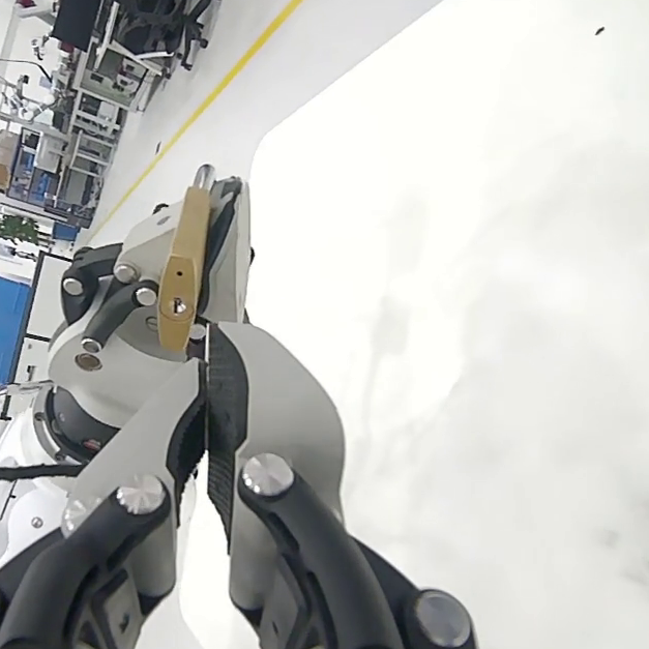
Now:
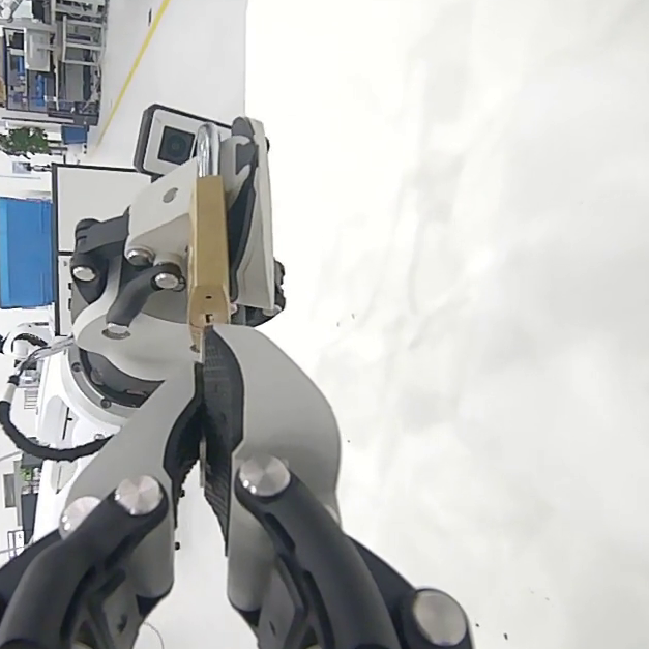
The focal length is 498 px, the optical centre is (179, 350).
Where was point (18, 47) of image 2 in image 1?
[31, 146]
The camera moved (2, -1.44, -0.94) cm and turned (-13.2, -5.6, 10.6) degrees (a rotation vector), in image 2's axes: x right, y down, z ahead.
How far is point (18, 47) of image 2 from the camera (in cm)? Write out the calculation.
Same point in image 1: (31, 146)
Lens distortion: too large to triangulate
Depth ≈ 470.3 cm
